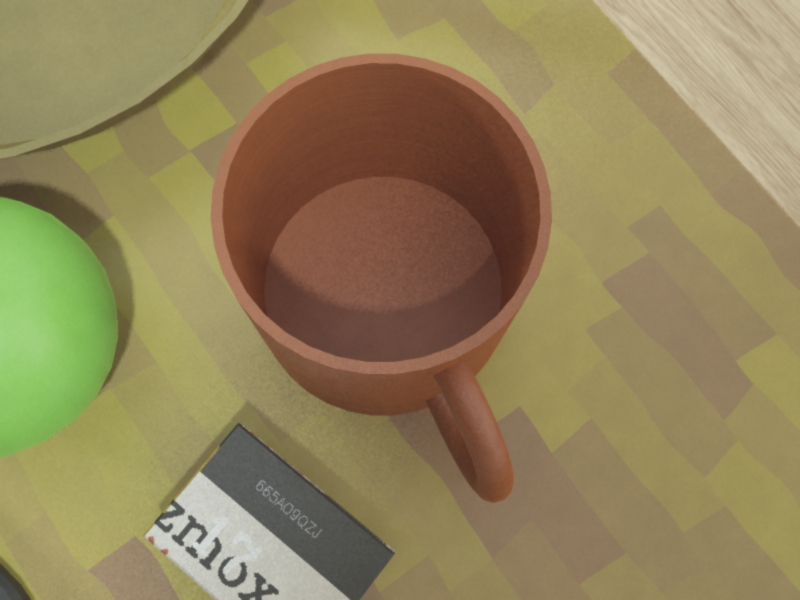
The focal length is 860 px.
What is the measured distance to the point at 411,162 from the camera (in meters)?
0.295

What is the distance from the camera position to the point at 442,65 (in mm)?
234

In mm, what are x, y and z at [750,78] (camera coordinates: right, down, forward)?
(430, -272, 1061)

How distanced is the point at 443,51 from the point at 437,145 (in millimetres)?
69

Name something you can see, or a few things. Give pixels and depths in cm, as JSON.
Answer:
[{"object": "mug", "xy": [387, 240], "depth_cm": 30.4}]

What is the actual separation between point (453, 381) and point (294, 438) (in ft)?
0.287

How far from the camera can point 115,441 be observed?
28.9 cm

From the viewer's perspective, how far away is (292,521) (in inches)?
10.05

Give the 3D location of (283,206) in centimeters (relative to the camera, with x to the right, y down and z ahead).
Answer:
(-3.9, -3.1, 29.1)

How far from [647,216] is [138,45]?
19.8 cm

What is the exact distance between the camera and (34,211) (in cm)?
25.5

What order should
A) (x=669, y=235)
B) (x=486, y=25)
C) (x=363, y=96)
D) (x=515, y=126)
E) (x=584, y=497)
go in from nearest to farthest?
1. (x=515, y=126)
2. (x=363, y=96)
3. (x=584, y=497)
4. (x=669, y=235)
5. (x=486, y=25)

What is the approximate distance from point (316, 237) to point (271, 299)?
0.027m

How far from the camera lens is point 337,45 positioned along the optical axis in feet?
1.077

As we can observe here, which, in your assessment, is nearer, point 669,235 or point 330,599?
point 330,599

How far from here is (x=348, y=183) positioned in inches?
12.19

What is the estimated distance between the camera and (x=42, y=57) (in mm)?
321

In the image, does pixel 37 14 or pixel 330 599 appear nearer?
pixel 330 599
